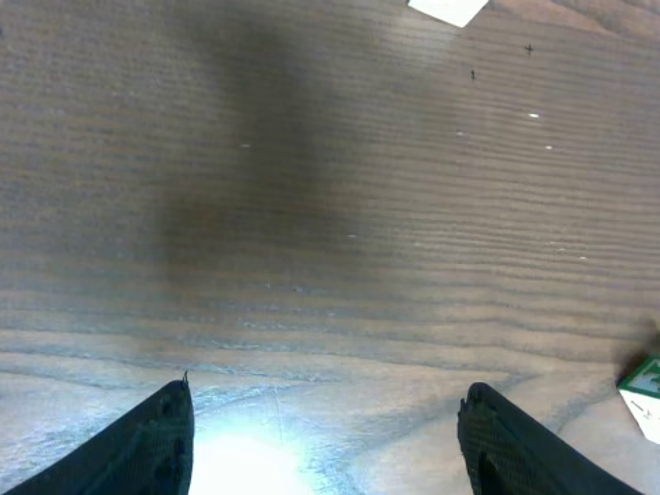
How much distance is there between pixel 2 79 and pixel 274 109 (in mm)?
102

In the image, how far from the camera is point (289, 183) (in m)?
0.189

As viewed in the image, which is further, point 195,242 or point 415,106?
point 415,106

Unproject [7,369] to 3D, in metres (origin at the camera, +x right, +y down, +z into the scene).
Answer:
(-0.114, 0.043, 0.156)

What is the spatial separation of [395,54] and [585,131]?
0.110m

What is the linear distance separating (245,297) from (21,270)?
0.267 feet

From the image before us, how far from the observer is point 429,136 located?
20.8cm

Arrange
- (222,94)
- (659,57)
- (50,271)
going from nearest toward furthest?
(50,271)
(222,94)
(659,57)

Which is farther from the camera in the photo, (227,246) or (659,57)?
(659,57)

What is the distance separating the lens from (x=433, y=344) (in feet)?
0.652

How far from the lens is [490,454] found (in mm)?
79

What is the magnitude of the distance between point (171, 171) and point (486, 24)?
0.556ft

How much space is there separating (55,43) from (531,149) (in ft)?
0.705

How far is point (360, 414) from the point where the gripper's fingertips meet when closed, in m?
0.100

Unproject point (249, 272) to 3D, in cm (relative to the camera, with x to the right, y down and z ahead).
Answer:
(-3.3, 1.0, 18.1)

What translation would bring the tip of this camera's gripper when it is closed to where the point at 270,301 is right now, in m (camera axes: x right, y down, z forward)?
(-0.023, -0.012, 0.087)

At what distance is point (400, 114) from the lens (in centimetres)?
20.6

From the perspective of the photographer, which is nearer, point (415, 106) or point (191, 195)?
point (191, 195)

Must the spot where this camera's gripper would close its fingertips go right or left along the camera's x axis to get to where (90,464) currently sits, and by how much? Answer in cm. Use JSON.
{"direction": "left", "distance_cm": 3.1}

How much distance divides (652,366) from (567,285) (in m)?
0.059

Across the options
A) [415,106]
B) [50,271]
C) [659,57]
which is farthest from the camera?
[659,57]

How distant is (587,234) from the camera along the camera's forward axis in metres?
0.226

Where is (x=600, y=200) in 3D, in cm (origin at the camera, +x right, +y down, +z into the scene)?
(14.0, -2.5, 23.0)

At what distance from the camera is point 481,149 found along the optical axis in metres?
0.215

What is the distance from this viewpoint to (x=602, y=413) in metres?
0.218

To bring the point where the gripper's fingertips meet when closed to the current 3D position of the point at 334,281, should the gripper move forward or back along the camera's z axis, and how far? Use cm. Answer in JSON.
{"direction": "forward", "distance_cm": 9.5}

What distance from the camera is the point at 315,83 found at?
19.6 cm
